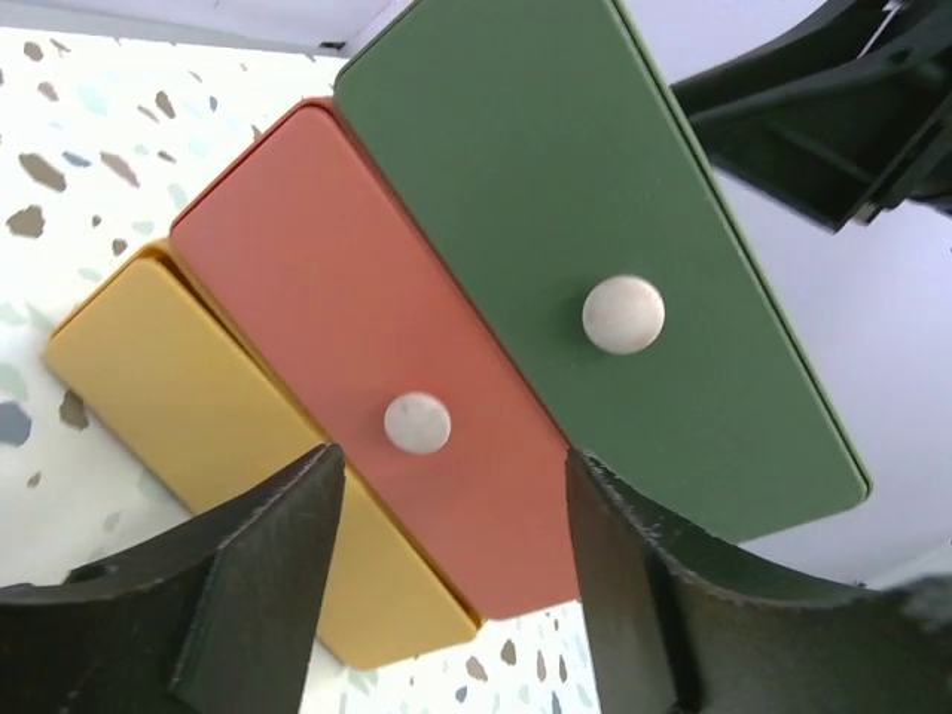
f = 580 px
Looking from the gripper camera, is the red drawer at [357, 298] or the yellow drawer at [210, 432] the one farther from the fingertips? Return JSON. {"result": "yellow drawer"}
quick check: the green drawer at [595, 223] to the left of gripper? Return JSON. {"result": false}
Does the yellow drawer at [210, 432] need to move down or up in the image so that it reaches the green drawer at [595, 223]? Return JSON. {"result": "up"}
